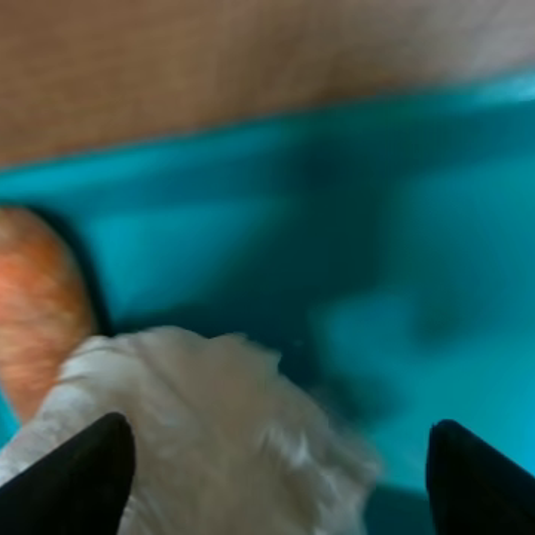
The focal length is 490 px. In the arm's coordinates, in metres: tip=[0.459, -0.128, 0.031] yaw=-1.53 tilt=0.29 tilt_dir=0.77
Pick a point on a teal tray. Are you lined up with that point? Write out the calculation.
Teal tray: pixel (477, 242)
Where the gripper would land: (280, 430)
Gap right in the image ~ 0.039 m
Gap up in the image ~ 0.036 m
Image right, in the arm's axes = (cos(yaw), sin(yaw)) = (cos(-1.53), sin(-1.53)) = (0.041, -0.999)
Image up, in the arm's axes = (-sin(yaw), cos(yaw)) = (0.999, 0.041)
Move = gap right * image right + gap up * image up = 0.039 * (0.041, -0.999) + 0.036 * (0.999, 0.041) = (0.038, -0.037) m
Goal = tip + move = (0.459, -0.128) + (0.038, -0.037) = (0.497, -0.165) m
Length of the move = sqrt(0.038**2 + (-0.037)**2) = 0.053 m
Lined up (within 0.02 m)? 0.053 >= 0.02, so no
